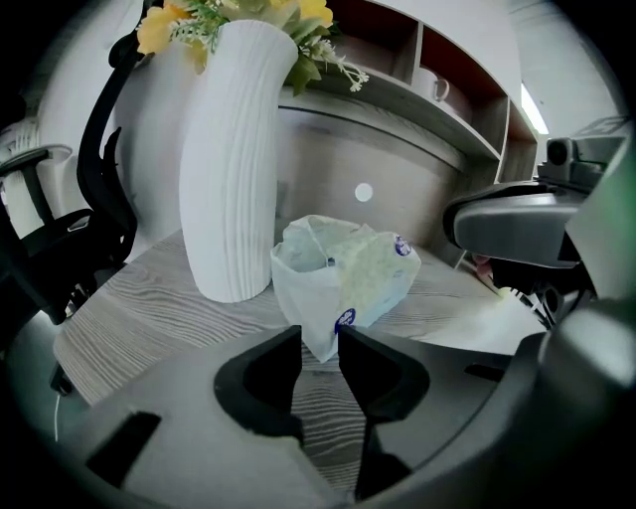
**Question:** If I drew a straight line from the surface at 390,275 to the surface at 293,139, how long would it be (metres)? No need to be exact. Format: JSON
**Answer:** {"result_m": 0.36}

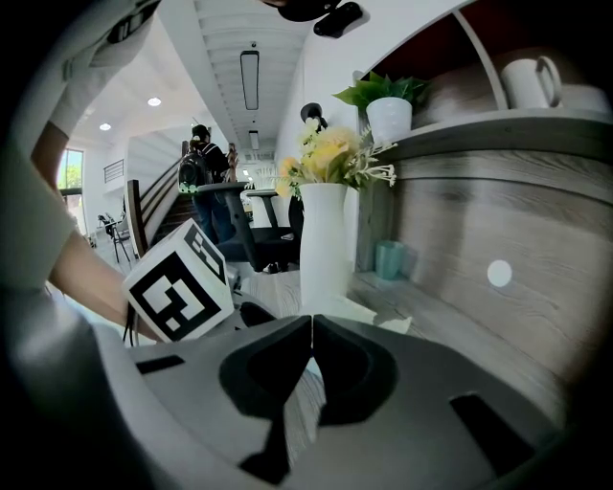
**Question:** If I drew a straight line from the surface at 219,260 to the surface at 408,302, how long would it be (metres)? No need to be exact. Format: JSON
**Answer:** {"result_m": 0.36}

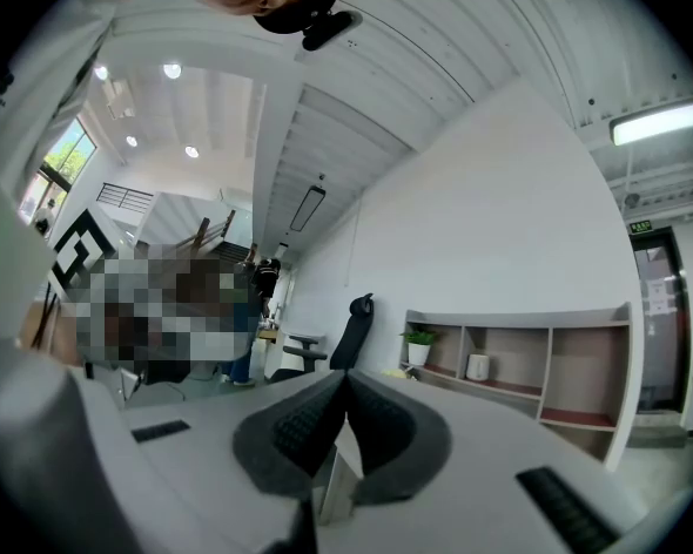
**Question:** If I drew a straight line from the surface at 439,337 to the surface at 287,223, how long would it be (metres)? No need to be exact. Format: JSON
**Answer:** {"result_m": 3.37}

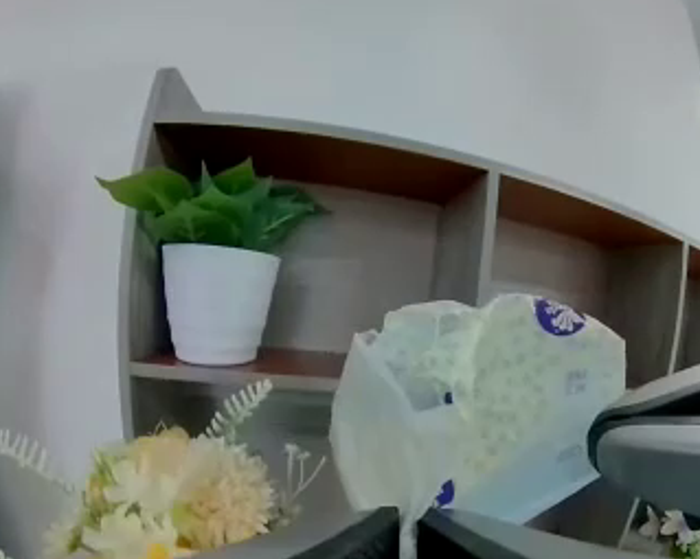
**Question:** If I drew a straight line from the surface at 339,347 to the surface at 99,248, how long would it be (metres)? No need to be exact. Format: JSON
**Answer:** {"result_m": 0.33}

